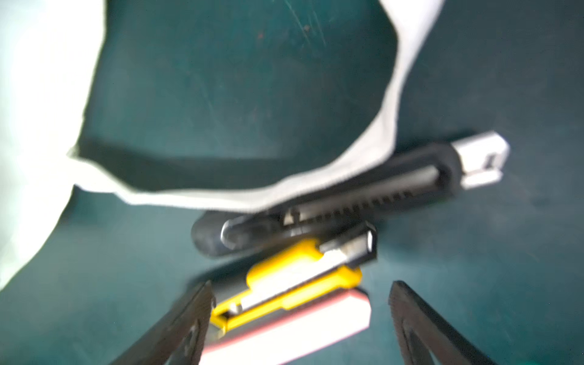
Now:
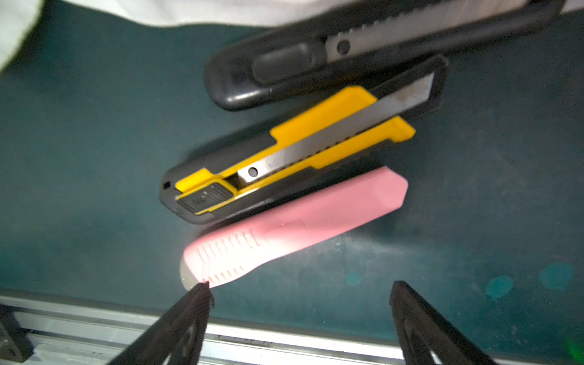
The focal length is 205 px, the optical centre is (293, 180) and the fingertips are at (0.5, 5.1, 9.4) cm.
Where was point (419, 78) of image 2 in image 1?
[356, 237]
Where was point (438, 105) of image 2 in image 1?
[376, 255]
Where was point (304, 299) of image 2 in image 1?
out of view
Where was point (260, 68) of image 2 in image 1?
[230, 234]
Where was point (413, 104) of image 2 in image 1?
[355, 255]
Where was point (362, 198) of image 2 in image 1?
[332, 322]
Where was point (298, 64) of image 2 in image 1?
[259, 231]
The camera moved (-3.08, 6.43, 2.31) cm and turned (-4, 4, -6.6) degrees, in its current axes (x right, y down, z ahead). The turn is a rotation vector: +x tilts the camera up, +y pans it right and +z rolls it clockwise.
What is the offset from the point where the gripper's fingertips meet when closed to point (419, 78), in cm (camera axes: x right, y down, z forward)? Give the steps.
Match in image 1: (356, 237)
Lens distortion: small
With the camera's turn undone = (356, 237) rotated by (4, -4, 6.6) degrees = (334, 227)
Disparity in y = 227 - 78 = 149 px
Pixels from centre = 227 - 180 = 47 px
Depth = (focal length * move down - pixels from centre * move ahead) / disparity = (205 * 6.43 - 47 * 2.31) / 149 = (1318.15 - 108.57) / 149 = 1209.58 / 149 = 8.1 cm
Right of the camera ≈ 5.0 cm
Down from the camera ≈ -3.8 cm
Offset = (right, down, depth) - fingertips = (5.0, -3.8, 8.1) - (0.5, 5.1, 9.4) = (4.5, -8.9, -1.3) cm
Between the fingers? no
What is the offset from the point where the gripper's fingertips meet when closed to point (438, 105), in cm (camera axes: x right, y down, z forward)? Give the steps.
Match in image 1: (376, 255)
Lens distortion: small
With the camera's turn undone = (376, 255) rotated by (4, -4, 6.6) degrees = (350, 245)
Disparity in y = 245 - 105 = 140 px
Pixels from centre = 245 - 180 = 65 px
Depth = (focal length * move down - pixels from centre * move ahead) / disparity = (205 * 6.43 - 65 * 2.31) / 140 = (1318.15 - 150.15) / 140 = 1168 / 140 = 8.3 cm
Right of the camera ≈ 5.9 cm
Down from the camera ≈ -2.8 cm
Offset = (right, down, depth) - fingertips = (5.9, -2.8, 8.3) - (0.5, 5.1, 9.4) = (5.4, -7.9, -1.1) cm
Between the fingers? no
